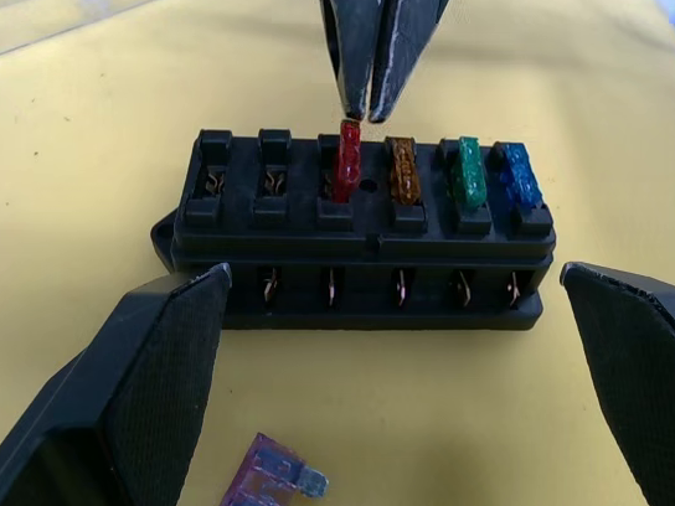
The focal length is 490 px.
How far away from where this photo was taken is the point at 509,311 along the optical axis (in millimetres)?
127

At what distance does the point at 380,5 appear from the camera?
3.40 inches

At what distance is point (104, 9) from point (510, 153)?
0.19 metres

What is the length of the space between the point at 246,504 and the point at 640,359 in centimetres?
7.8

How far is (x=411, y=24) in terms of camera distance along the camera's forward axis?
0.288 ft

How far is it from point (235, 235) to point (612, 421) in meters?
0.08

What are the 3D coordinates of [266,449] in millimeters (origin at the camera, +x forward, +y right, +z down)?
(106, -15, 42)

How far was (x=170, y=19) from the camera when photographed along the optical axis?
8.50 inches

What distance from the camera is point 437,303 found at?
0.13 meters

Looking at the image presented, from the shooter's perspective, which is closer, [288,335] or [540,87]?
[288,335]

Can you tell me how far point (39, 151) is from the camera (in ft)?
0.53

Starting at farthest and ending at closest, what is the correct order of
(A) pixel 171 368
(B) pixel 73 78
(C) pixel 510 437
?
(B) pixel 73 78 → (C) pixel 510 437 → (A) pixel 171 368

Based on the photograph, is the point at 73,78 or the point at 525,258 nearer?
the point at 525,258

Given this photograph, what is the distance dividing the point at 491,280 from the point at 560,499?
5.1 centimetres

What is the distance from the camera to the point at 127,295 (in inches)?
2.97

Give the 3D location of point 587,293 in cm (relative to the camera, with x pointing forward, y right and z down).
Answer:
(8.9, 4.7, 0.8)

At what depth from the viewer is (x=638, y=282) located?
0.260ft
